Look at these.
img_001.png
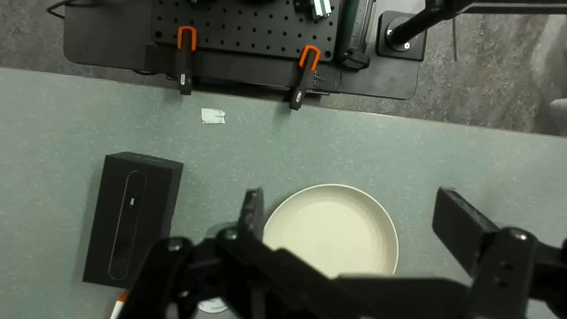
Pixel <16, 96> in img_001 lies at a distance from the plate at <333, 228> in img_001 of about fifty-nine centimetres.
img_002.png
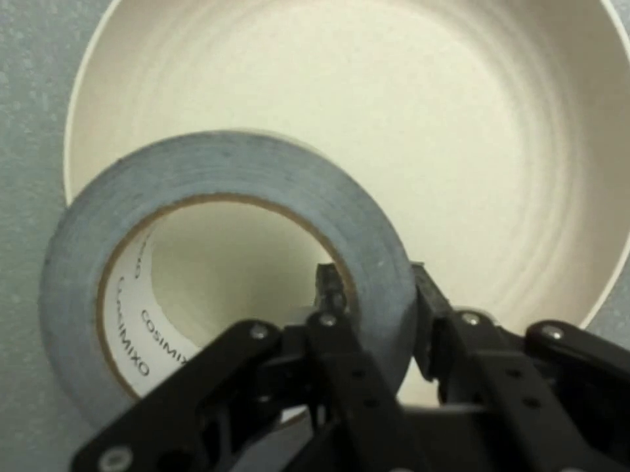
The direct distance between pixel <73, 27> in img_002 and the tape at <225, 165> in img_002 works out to sixteen centimetres.
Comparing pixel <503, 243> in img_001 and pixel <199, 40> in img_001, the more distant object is pixel <199, 40> in img_001.
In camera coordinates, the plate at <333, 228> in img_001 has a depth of sixty-one centimetres.
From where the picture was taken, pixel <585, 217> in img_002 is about twenty-three centimetres away.
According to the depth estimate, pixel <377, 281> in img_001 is ten centimetres from the camera.
